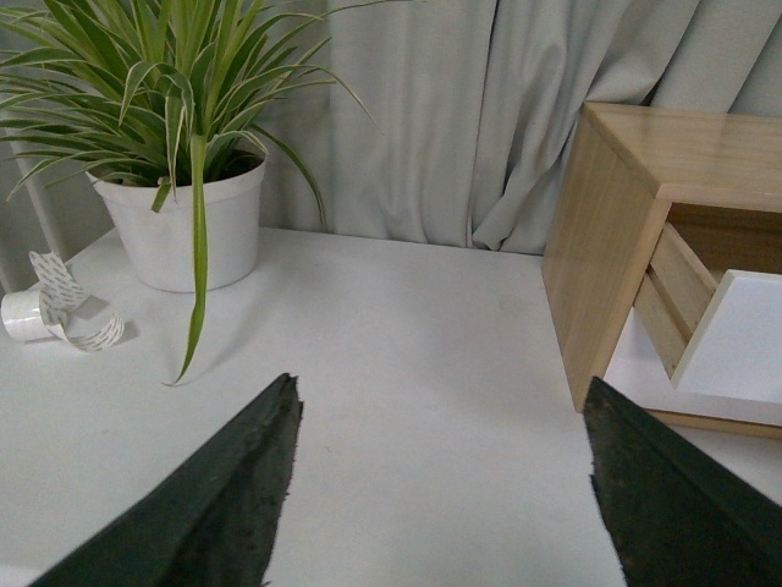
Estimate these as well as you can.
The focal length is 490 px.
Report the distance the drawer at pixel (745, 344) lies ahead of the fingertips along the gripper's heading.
About 13.0 centimeters

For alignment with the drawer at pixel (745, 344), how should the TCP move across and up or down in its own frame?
Right 17.7 centimeters, down 7.7 centimeters

